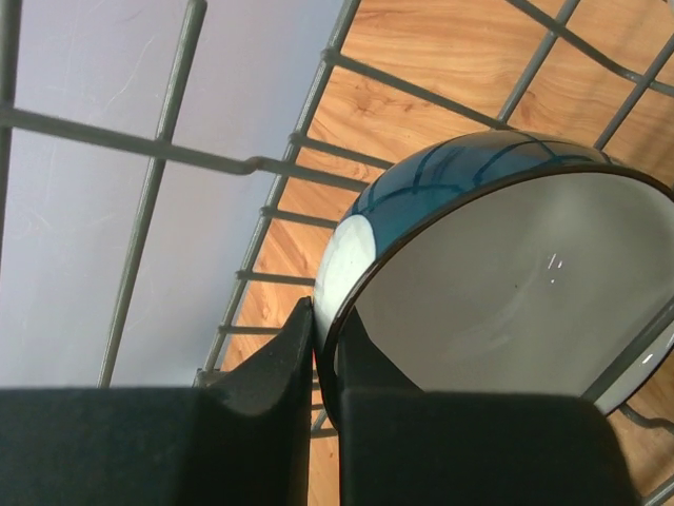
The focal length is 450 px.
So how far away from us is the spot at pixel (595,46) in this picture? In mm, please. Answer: 236
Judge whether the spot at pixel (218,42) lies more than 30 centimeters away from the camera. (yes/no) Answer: yes
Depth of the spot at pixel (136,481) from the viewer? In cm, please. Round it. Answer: 3
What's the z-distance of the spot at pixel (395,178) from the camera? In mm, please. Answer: 123
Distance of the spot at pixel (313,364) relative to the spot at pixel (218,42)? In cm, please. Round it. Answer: 49
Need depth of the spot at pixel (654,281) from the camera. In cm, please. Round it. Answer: 14
